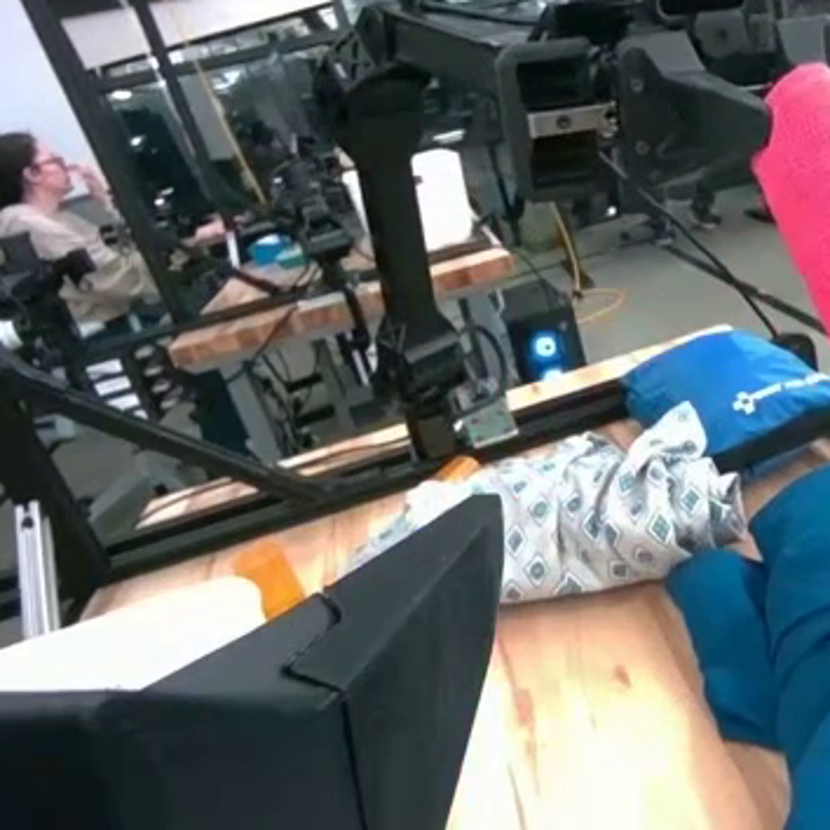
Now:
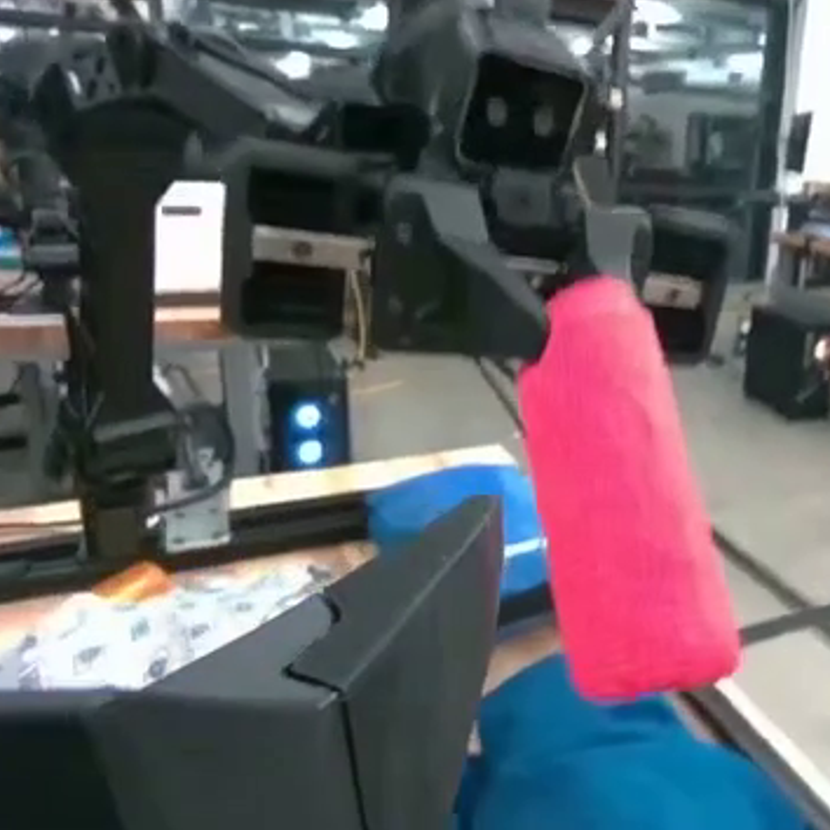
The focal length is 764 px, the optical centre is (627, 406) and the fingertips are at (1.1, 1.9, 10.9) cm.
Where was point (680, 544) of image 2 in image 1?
out of view
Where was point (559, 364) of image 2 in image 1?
[784, 136]
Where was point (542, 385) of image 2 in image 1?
[774, 158]
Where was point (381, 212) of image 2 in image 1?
[615, 73]
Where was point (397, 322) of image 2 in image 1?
[646, 160]
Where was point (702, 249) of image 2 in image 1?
out of view
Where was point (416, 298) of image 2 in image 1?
[656, 138]
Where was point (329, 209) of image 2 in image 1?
[575, 86]
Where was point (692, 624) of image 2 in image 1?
out of view
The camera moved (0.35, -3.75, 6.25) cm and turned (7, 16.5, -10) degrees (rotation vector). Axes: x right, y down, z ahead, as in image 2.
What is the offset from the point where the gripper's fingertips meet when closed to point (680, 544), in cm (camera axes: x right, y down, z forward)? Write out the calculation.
In image 1: out of view, so can't triangulate
Depth by eye ≈ 17.6 cm
Right of the camera = (x - centre x) * depth / focal length = (680 - 627) * 17.6 / 764 = 1.2 cm
Down from the camera = (y - centre y) * depth / focal length = (544 - 406) * 17.6 / 764 = 3.2 cm
Offset = (right, down, depth) - fingertips = (1.2, 3.2, 17.6) - (1.1, 1.9, 10.9) = (0.1, 1.3, 6.7) cm
Between the fingers? no
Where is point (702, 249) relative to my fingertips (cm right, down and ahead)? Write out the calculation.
In image 1: out of view, so can't triangulate
Depth by eye ≈ 30.6 cm
Right of the camera = (x - centre x) * depth / focal length = (702 - 627) * 30.6 / 764 = 3.0 cm
Down from the camera = (y - centre y) * depth / focal length = (249 - 406) * 30.6 / 764 = -6.3 cm
Offset = (right, down, depth) - fingertips = (3.0, -6.3, 30.6) - (1.1, 1.9, 10.9) = (1.9, -8.2, 19.7) cm
Between the fingers? no
